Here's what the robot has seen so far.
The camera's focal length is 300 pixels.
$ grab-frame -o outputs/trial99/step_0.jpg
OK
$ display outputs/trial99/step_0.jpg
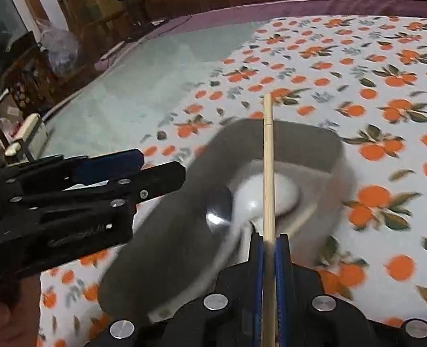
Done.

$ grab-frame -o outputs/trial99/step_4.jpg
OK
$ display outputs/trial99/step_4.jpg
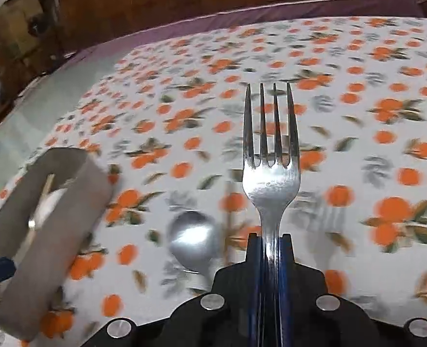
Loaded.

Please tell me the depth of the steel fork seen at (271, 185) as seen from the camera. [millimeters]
Approx. 132 millimeters

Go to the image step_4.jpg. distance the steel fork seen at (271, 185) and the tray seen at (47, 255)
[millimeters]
Approx. 226 millimeters

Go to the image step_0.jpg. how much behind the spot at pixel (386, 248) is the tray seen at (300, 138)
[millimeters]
Approx. 62 millimeters

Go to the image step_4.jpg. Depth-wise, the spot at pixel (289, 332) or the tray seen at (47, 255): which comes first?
The spot at pixel (289, 332)

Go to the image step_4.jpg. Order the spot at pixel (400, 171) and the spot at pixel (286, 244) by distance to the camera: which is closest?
The spot at pixel (286, 244)

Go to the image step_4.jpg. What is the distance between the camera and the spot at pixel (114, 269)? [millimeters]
Approx. 247 millimeters

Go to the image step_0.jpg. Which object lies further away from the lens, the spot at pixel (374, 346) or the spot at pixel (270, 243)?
The spot at pixel (270, 243)

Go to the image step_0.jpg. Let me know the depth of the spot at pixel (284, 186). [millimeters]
Approx. 245 millimeters

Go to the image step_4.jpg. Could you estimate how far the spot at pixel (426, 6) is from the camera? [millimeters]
Approx. 639 millimeters

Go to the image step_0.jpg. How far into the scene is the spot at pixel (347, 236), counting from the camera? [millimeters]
Approx. 212 millimeters

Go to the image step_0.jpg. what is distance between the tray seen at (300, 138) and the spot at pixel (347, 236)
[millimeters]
Approx. 94 millimeters

